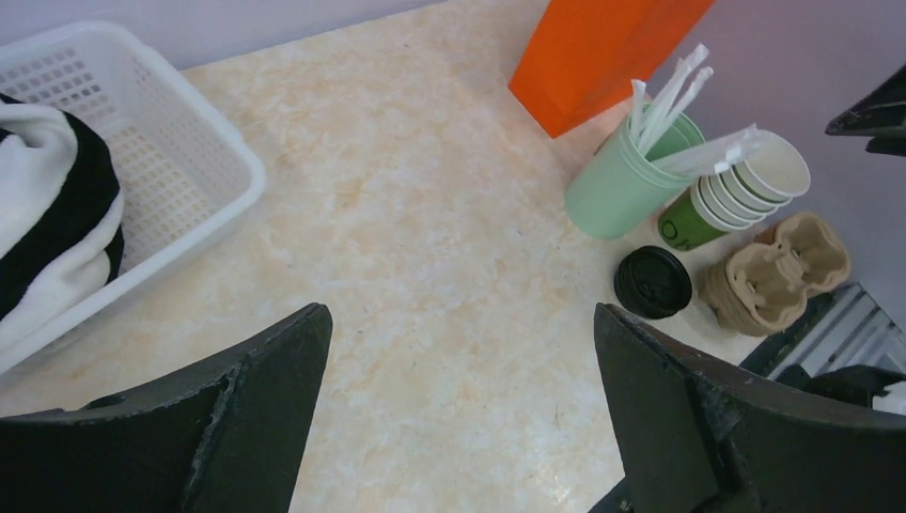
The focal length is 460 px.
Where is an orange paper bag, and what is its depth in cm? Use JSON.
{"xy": [602, 43], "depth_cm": 54.2}
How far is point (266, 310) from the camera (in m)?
0.492
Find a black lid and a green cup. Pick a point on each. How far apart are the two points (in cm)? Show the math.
Black lid: pixel (652, 283), depth ≈ 58.9 cm
Green cup: pixel (621, 187), depth ≈ 54.7 cm
Gap in the image plane ≈ 12.9 cm
Depth gap = 58.9 - 54.7 = 4.2 cm
Straight-line distance = √(gap in the image plane² + depth gap²) = √(12.9² + 4.2²) = 13.6 cm
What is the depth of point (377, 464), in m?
0.459
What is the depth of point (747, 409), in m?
0.070
